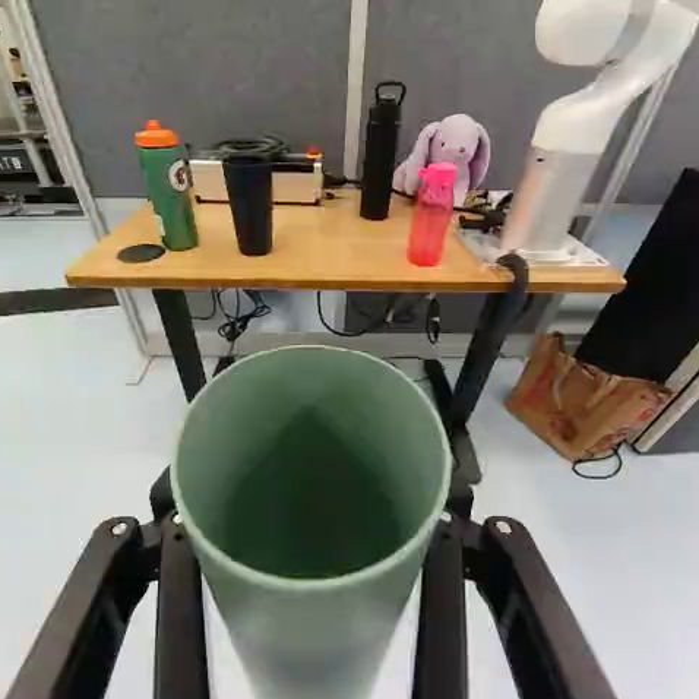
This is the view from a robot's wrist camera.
**Scanning upward from the bottom edge of the image, which of the green cup or the black tumbler do you hit first? Format: JSON**
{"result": "the green cup"}

**As the camera sees it, on which side, right or left, is the black tumbler free to be touched without a sideways swipe also catching the pink bottle near x=430, y=218? Format: JSON**
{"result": "left"}

**Which of the green cup or the pink bottle near x=430, y=218 could the wrist camera touch with a shorter straight move? Format: JSON**
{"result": "the green cup"}

**With pixel x growing to the right, is the x of the black tumbler minus the x of the pink bottle near x=430, y=218 positive or negative? Format: JSON**
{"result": "negative"}

**To focus on the pink bottle near x=430, y=218 instead of the green cup, should a photographer set the lens nearer or farther? Format: JSON**
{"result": "farther"}

**Which is nearer to bumping into the bottom border of the picture: the green cup or the pink bottle near x=430, y=218? Format: JSON**
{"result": "the green cup"}

